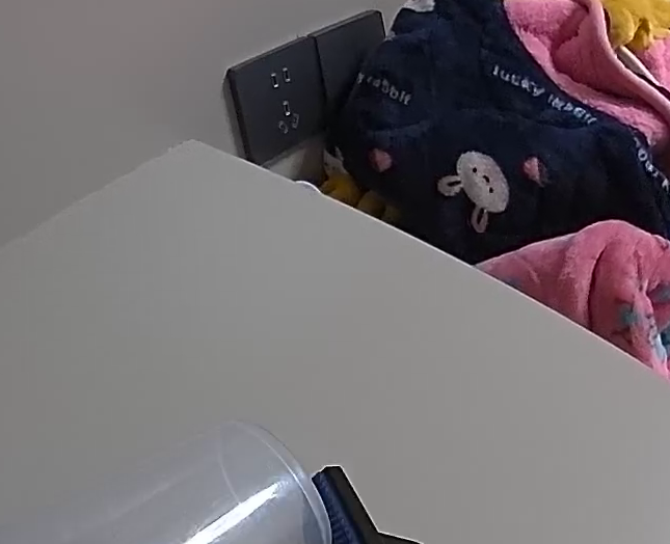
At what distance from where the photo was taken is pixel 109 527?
88 millimetres

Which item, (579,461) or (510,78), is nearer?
(579,461)

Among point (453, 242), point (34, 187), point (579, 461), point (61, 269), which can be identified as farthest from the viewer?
point (453, 242)

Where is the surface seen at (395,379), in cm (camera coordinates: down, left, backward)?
(4.3, -2.6, -26.2)

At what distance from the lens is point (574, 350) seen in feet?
0.87

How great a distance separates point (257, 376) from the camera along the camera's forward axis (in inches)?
10.55

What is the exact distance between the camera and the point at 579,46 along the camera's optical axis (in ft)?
1.43

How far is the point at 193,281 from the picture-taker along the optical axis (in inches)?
12.62

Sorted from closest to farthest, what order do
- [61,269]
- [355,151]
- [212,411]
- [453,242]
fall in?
[212,411], [61,269], [453,242], [355,151]

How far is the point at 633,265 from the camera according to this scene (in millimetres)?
343

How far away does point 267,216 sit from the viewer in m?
0.36

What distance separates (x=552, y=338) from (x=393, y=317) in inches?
2.90

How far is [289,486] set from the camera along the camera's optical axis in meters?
0.10

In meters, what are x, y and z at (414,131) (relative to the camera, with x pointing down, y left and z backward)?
(-0.101, -0.062, -0.459)

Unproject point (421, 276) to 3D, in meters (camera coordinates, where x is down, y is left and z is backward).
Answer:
(0.002, -0.042, -0.309)

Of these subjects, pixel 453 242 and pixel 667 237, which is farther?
pixel 453 242

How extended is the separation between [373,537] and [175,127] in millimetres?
387

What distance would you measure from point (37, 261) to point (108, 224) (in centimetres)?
4.9

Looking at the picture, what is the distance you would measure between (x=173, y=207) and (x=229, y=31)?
149mm

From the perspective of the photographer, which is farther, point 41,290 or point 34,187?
point 34,187

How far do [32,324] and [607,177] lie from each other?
1.199 feet

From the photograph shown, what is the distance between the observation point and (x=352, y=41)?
0.52 meters
